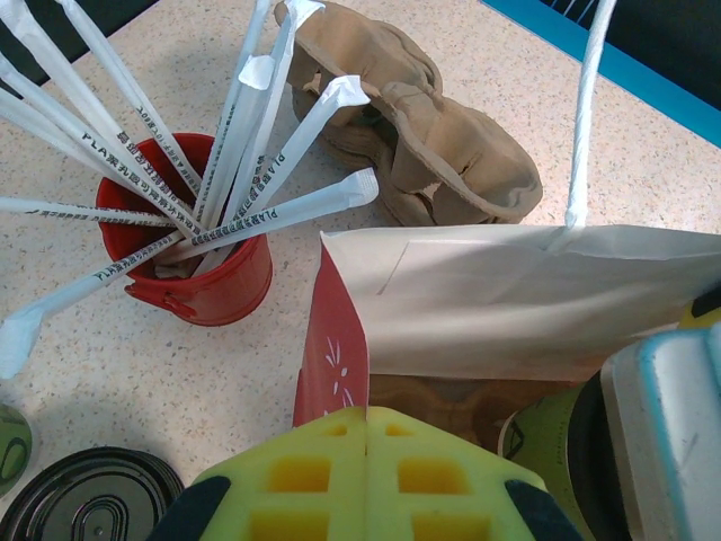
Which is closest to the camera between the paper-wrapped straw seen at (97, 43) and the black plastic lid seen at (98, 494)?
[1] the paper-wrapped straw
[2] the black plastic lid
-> 1
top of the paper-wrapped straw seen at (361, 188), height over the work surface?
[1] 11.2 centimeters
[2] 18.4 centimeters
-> 2
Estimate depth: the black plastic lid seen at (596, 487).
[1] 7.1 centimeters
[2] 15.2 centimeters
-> 2
